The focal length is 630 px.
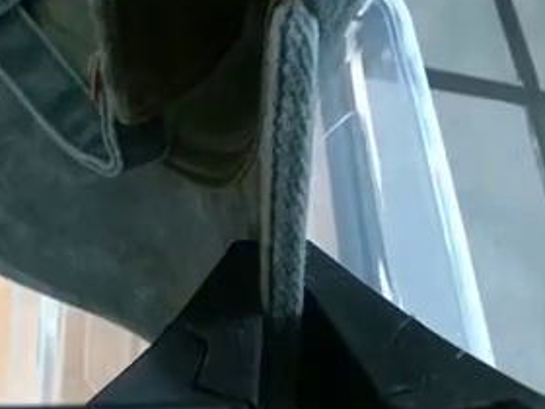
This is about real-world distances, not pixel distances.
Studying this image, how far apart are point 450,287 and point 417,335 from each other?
22.4 cm

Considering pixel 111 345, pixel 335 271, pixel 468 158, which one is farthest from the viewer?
pixel 468 158

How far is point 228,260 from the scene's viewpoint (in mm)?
96

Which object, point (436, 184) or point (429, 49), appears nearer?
point (436, 184)

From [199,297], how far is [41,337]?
0.30 metres

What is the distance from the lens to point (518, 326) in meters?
1.55

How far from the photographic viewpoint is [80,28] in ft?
0.51

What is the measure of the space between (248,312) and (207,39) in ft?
0.23

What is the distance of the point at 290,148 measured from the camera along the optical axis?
7.8cm

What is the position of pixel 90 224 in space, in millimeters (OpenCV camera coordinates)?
(-51, 6, 175)

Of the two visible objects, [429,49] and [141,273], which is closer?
[141,273]

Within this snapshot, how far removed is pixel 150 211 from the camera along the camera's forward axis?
16.1 cm

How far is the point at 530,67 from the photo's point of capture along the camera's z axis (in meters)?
2.00

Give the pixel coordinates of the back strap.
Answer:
(71, 14)

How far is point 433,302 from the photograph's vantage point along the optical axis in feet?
0.99

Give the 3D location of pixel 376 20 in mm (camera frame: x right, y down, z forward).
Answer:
(59, -105, 360)

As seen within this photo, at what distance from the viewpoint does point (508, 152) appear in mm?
1794
